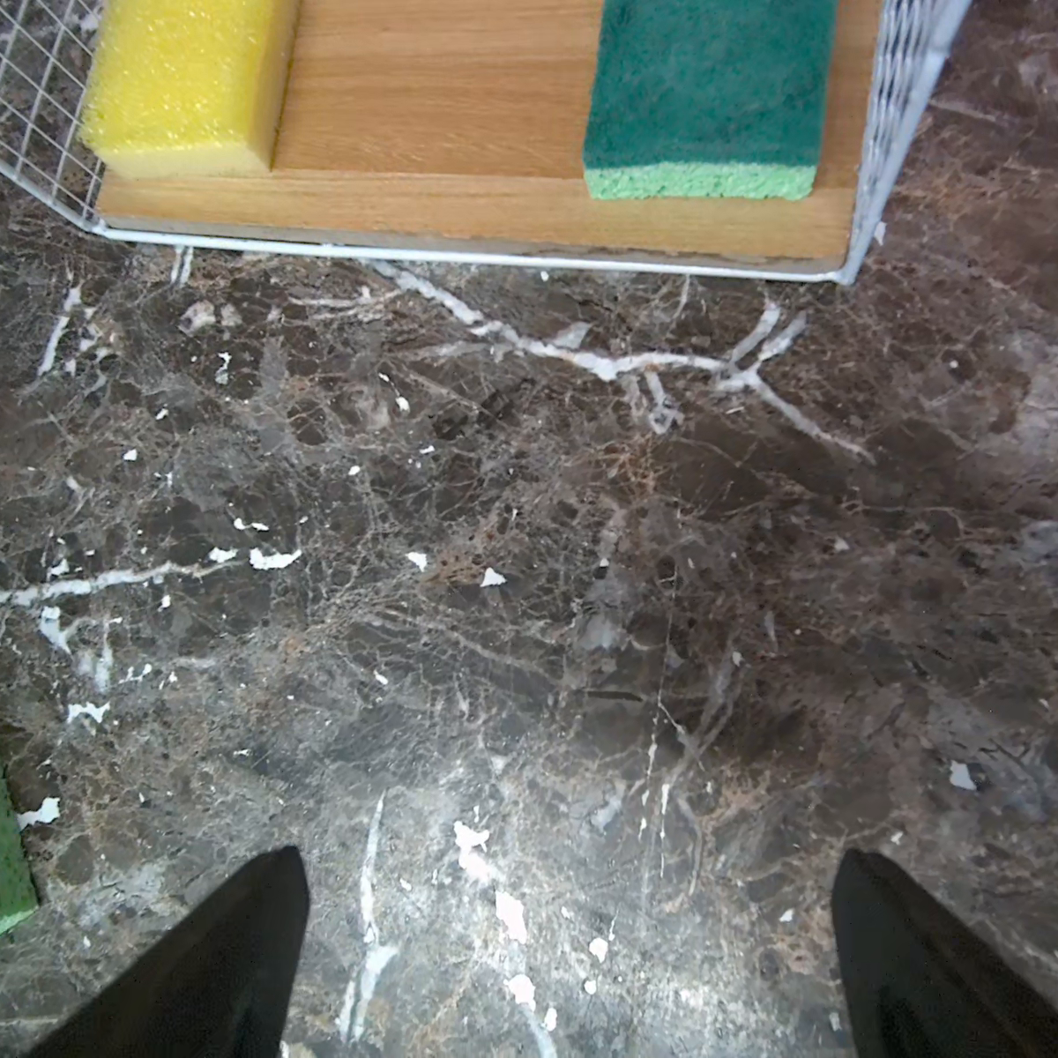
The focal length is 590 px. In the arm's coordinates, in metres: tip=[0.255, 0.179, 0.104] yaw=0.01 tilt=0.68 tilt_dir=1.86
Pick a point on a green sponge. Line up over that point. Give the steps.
Green sponge: pixel (709, 71)
Where the gripper would land: (631, 776)
Gap right in the image ≈ 0.030 m
Gap up in the image ≈ 0.193 m
Image right, in the arm's axes = (cos(yaw), sin(yaw)) = (cos(0.01), sin(0.01)) = (1.000, 0.010)
Image up, in the arm's axes = (-sin(yaw), cos(yaw)) = (-0.010, 1.000)
Move = gap right * image right + gap up * image up = 0.030 * (1.000, 0.010) + 0.193 * (-0.010, 1.000) = (0.028, 0.193) m
Goal = tip + move = (0.255, 0.179) + (0.028, 0.193) = (0.283, 0.372) m
Length of the move = sqrt(0.028^2 + 0.193^2) = 0.195 m
Lined up before the move (within 0.02 m)? 0.195 >= 0.02, so no
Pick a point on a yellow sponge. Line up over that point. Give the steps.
Yellow sponge: pixel (192, 60)
Where the gripper would land: (631, 776)
Gap right in the image ≈ -0.154 m
Gap up in the image ≈ 0.235 m
Image right, in the arm's axes = (cos(yaw), sin(yaw)) = (cos(0.01), sin(0.01)) = (1.000, 0.010)
Image up, in the arm's axes = (-sin(yaw), cos(yaw)) = (-0.010, 1.000)
Move = gap right * image right + gap up * image up = -0.154 * (1.000, 0.010) + 0.235 * (-0.010, 1.000) = (-0.156, 0.233) m
Goal = tip + move = (0.255, 0.179) + (-0.156, 0.233) = (0.099, 0.412) m
Length of the move = sqrt((-0.156)^2 + 0.233^2) = 0.280 m
Lined up before the move (within 0.02 m)? 0.280 >= 0.02, so no
